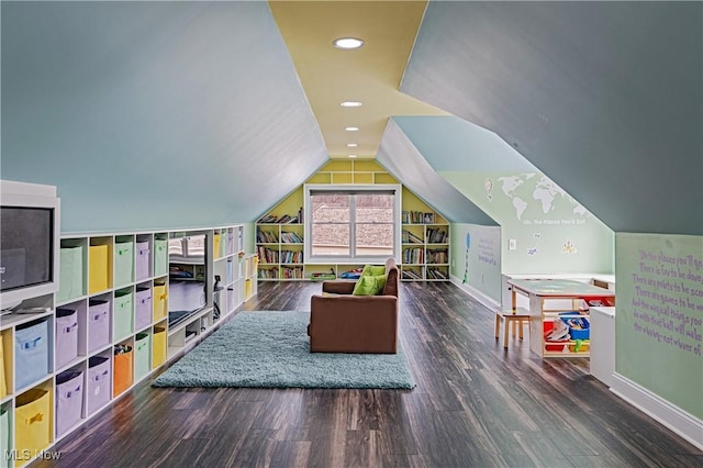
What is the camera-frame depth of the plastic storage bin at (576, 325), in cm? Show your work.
Edge pixels: (560, 319), (588, 319)
True span across the view ≈ 26.9 cm
Span in the image = 588 - 560 = 28 px
Focal length ≈ 480 px
Depth = focal length · true span / span in the image = 480 · 26.9 / 28 = 461.1 cm
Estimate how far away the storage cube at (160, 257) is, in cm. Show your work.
Edge pixels: (161, 239), (161, 275)
True span across the view ≈ 31.5 cm
Span in the image = 275 - 239 = 36 px
Depth = focal length · true span / span in the image = 480 · 31.5 / 36 = 420.0 cm
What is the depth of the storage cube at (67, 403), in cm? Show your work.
Edge pixels: (69, 370), (68, 431)
True span across the view ≈ 36.2 cm
Span in the image = √((69 - 68)² + (431 - 370)²) = 61 px
Depth = focal length · true span / span in the image = 480 · 36.2 / 61 = 284.9 cm
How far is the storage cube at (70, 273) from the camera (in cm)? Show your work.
Edge pixels: (70, 247), (70, 300)
True span across the view ≈ 32.0 cm
Span in the image = 300 - 247 = 53 px
Depth = focal length · true span / span in the image = 480 · 32.0 / 53 = 289.8 cm
